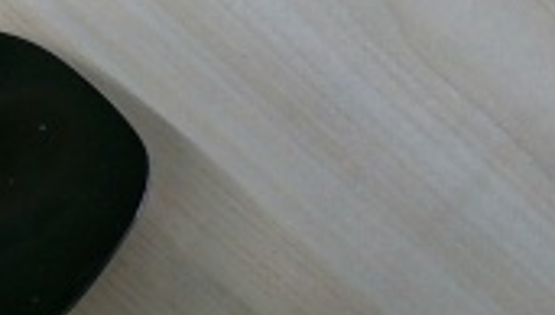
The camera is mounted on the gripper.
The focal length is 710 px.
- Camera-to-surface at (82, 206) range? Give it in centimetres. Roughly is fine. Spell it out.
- fourteen centimetres
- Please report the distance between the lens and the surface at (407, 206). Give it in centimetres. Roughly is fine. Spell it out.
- fifteen centimetres
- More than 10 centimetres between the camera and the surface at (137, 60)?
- yes
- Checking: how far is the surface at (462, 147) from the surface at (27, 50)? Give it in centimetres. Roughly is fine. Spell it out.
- ten centimetres
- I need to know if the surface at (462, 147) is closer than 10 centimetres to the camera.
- no
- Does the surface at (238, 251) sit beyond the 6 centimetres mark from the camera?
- yes
